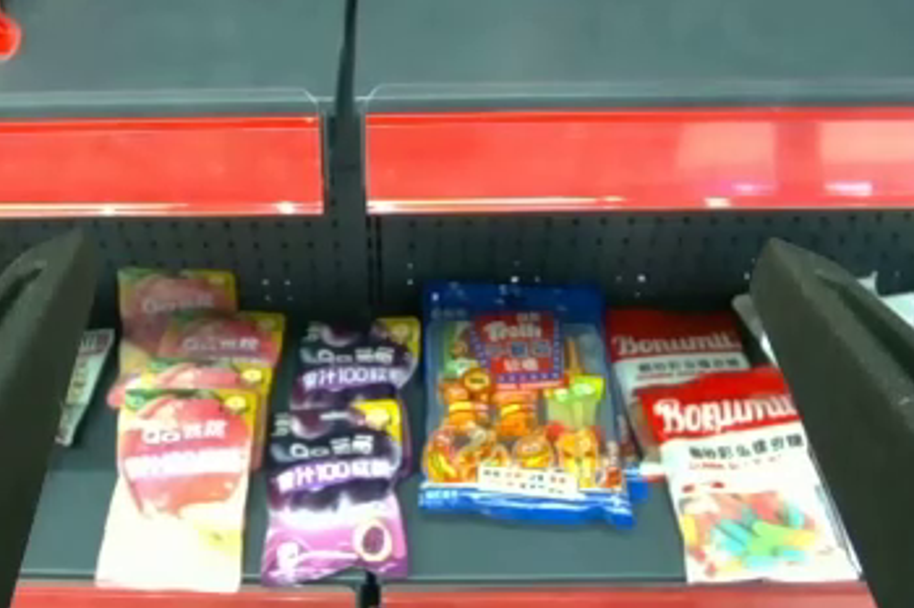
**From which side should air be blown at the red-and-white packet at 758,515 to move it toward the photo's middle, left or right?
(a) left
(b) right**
(b) right

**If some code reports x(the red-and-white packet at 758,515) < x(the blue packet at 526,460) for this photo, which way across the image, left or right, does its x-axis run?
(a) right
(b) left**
(b) left

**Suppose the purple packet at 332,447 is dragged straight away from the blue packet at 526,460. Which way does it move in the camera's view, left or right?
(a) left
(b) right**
(a) left

